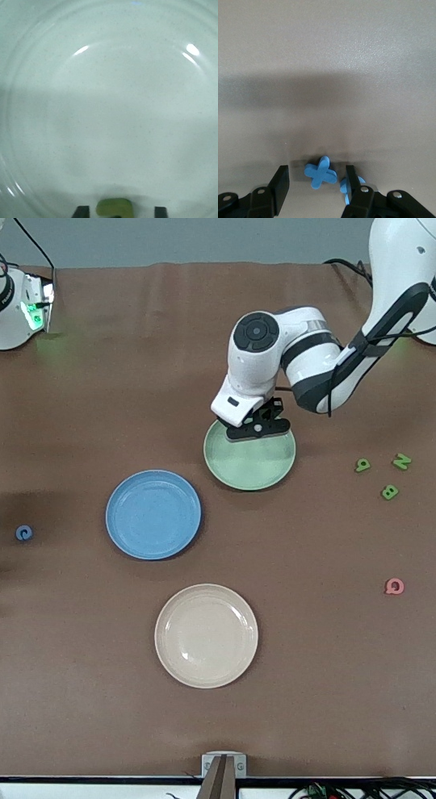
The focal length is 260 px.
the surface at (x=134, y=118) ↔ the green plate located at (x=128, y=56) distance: 3.8 cm
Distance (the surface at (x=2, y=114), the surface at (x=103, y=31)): 8.0 cm
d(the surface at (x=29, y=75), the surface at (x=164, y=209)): 11.5 cm
